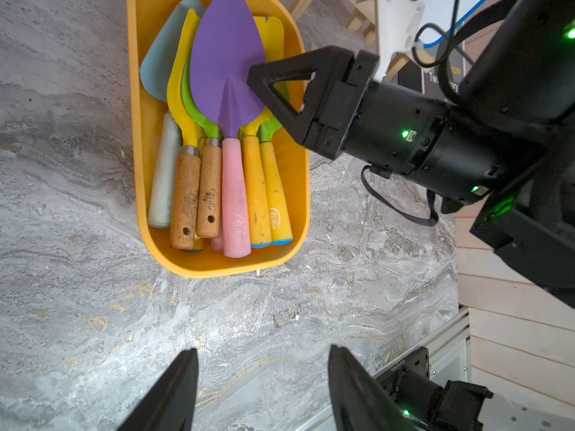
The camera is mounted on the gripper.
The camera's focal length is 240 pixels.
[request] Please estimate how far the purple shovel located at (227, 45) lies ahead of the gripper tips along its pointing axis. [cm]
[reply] about 18.2 cm
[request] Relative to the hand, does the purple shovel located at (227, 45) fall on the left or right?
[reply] left
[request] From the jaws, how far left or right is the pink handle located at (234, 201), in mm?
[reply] left 26 mm
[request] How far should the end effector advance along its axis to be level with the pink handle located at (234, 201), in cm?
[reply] about 14.0 cm
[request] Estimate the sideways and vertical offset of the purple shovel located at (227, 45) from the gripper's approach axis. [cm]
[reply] left 3.0 cm / up 11.9 cm
